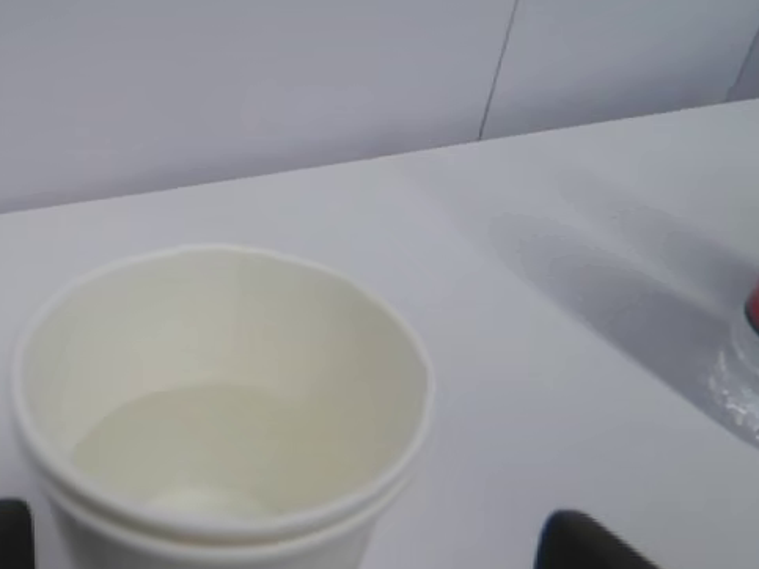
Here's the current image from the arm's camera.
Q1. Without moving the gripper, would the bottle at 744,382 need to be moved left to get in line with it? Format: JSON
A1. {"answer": true}

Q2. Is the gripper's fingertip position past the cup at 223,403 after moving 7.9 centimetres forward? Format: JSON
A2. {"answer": true}

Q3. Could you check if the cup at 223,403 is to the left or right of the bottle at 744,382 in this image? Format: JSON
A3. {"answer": "left"}

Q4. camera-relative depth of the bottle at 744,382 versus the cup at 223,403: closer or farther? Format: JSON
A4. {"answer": "farther"}

